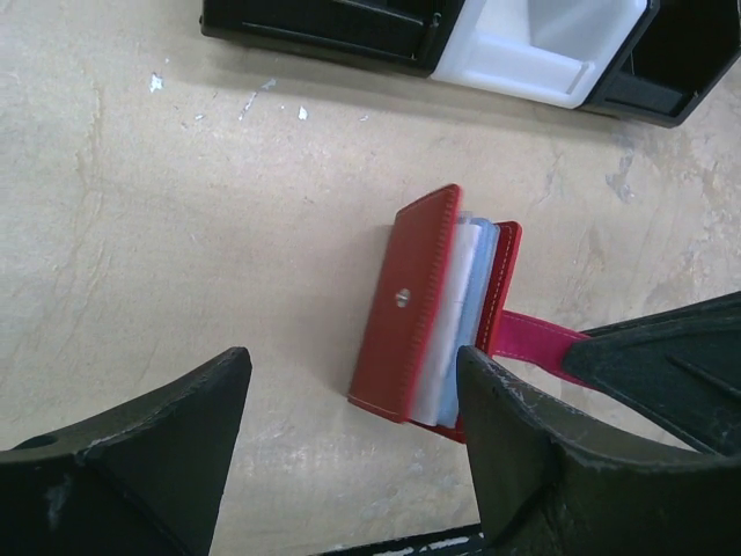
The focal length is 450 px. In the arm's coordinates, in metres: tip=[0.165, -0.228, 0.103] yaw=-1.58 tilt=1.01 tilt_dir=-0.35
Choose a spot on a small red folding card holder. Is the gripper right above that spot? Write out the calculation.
Small red folding card holder: at (420, 242)
Where the gripper would land: (272, 346)
Gap right in the picture ≈ 0.053 m
Gap up in the picture ≈ 0.048 m
Picture right, in the arm's axes = (cos(yaw), sin(yaw)) = (cos(-1.58), sin(-1.58)) = (-0.009, -1.000)
Picture up, in the arm's axes = (-sin(yaw), cos(yaw)) = (1.000, -0.009)
Move = gap right × picture right + gap up × picture up = 0.053 × (-0.009, -1.000) + 0.048 × (1.000, -0.009) = (0.048, -0.053) m
Target = tip + move = (0.165, -0.228) + (0.048, -0.053) = (0.213, -0.281) m
Length of the move = √(0.048² + (-0.053)²) = 0.072 m
Lined up (within 0.02 m)? 0.072 ≥ 0.02, so no
